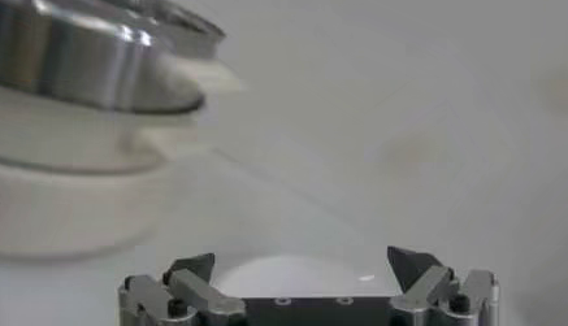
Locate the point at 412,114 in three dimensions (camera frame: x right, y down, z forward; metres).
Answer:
(0.186, -0.069, 0.619)

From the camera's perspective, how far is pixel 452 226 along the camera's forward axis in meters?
0.632

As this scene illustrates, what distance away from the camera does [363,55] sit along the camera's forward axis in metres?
0.625

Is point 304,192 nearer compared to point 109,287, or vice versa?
point 109,287

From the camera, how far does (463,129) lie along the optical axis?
1.982 ft

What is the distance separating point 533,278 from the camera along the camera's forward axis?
617mm

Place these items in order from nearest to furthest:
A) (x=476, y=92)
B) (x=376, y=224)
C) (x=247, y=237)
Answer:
(x=247, y=237), (x=476, y=92), (x=376, y=224)

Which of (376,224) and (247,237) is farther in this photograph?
(376,224)

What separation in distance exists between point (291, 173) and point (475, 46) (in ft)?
1.052

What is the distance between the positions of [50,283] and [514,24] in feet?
1.997

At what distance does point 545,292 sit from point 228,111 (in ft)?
1.793

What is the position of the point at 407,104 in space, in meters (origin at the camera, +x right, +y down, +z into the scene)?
(0.178, -0.084, 0.619)

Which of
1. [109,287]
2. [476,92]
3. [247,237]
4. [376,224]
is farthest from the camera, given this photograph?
[376,224]

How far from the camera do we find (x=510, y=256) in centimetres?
62.0

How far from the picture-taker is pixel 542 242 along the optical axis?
1.983 ft

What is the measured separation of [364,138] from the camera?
25.29 inches

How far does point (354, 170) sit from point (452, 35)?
236 millimetres

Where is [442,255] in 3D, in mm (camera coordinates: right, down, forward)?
(238, 139, 643)

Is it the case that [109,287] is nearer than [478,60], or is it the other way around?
[109,287]

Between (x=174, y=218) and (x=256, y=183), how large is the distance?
215mm

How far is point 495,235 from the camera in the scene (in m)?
0.619

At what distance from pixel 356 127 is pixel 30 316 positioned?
47.6cm

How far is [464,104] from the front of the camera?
598mm
